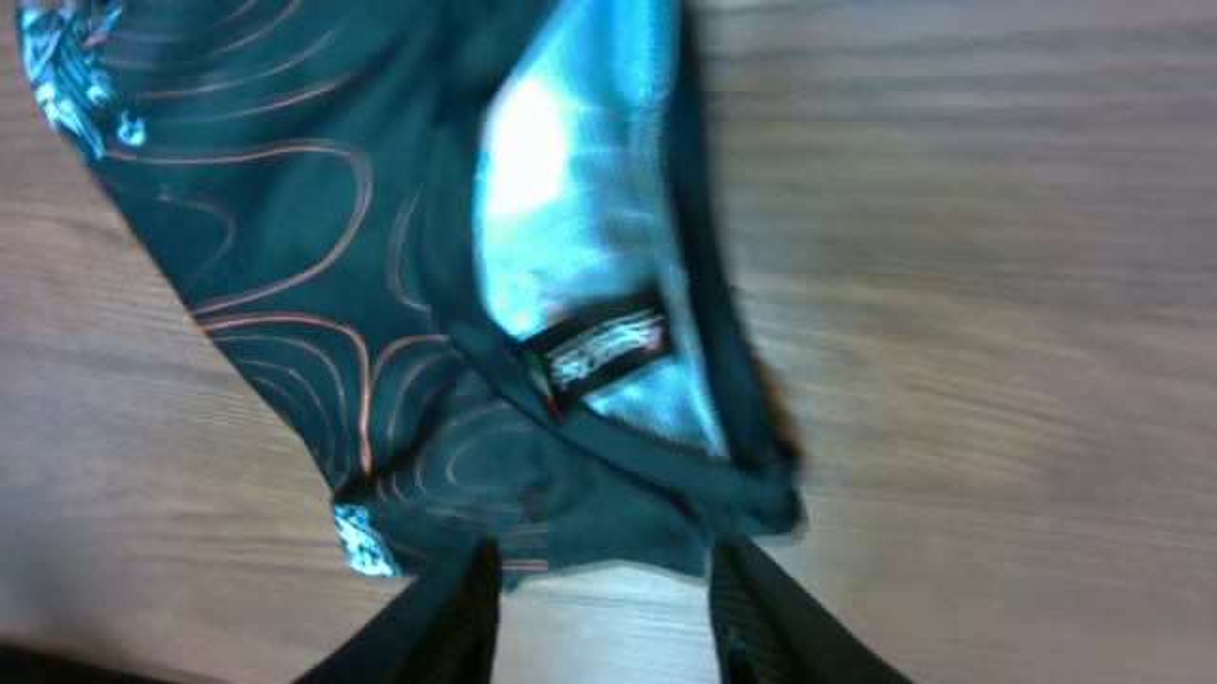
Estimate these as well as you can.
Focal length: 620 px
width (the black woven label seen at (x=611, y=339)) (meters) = 0.03
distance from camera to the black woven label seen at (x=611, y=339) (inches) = 8
